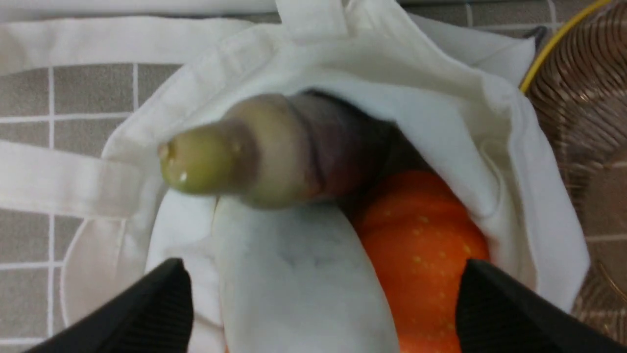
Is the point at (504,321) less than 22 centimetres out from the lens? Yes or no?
Yes.
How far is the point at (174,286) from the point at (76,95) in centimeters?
Around 18.6 centimetres.
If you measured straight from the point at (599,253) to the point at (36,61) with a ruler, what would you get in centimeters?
Around 32.1 centimetres.
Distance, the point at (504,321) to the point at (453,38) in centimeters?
Around 19.1 centimetres.
